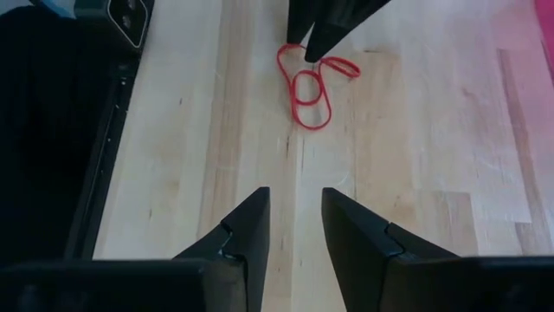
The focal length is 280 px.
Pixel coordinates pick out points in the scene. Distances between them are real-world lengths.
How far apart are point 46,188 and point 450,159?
0.336m

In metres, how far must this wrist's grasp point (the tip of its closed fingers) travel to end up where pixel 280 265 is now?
0.106

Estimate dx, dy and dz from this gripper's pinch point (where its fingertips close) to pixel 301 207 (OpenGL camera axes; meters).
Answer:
(0.009, -0.021, -0.100)

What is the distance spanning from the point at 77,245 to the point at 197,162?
102mm

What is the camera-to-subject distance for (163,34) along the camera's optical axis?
0.832 feet

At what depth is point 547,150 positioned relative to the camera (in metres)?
0.224

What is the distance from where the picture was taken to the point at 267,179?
21.5 cm

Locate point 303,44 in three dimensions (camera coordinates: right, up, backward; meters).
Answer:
(0.025, 0.098, -0.252)

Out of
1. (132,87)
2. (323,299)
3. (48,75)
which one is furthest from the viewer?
(48,75)

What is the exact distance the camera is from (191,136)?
225 millimetres

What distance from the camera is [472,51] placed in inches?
9.91

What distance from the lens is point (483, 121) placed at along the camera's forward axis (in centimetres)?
23.1

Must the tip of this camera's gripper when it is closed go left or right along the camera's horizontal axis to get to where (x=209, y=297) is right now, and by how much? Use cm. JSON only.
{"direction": "left", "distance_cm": 1.9}

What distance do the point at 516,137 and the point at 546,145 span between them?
0.024 metres

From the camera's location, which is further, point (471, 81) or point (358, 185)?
point (471, 81)

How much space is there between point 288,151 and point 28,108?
0.402 meters

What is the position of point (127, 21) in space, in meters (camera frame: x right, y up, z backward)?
(-0.116, 0.103, -0.219)

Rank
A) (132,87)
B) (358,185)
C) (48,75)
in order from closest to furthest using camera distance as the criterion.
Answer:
1. (358,185)
2. (132,87)
3. (48,75)

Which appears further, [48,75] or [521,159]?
[48,75]

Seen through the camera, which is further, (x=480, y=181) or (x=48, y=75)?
(x=48, y=75)

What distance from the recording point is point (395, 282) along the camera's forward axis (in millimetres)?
59

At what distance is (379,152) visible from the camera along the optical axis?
0.222 m

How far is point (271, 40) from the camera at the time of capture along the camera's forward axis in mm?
253

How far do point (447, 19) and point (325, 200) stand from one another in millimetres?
257

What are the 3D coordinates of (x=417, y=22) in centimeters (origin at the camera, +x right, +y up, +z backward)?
(13.3, 12.3, -26.1)

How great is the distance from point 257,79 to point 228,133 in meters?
0.054

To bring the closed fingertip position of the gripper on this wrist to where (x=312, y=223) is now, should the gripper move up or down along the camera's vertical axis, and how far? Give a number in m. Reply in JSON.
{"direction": "down", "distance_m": 0.032}
